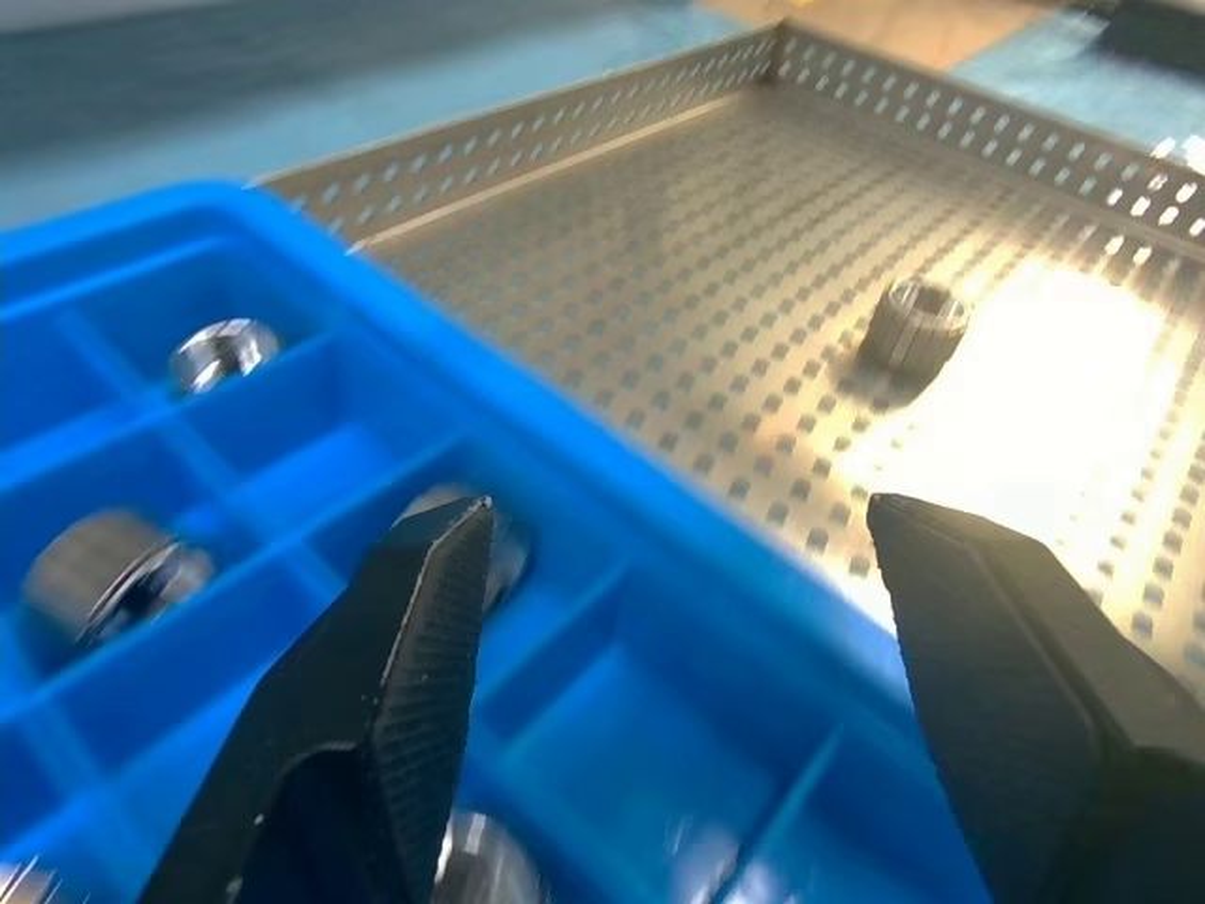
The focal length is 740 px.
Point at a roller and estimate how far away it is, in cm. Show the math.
Position in the image: (914, 321)
Edges: (894, 373), (936, 285)
Apparent span = √((936 − 894)² + (373 − 285)²) = 98 px
Physical span ≈ 3.7 cm
Depth = focal length × physical span ÷ apparent span = 740 × 3.7 ÷ 98 = 27.9 cm
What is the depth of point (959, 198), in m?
0.407
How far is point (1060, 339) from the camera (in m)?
0.322
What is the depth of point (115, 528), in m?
0.164
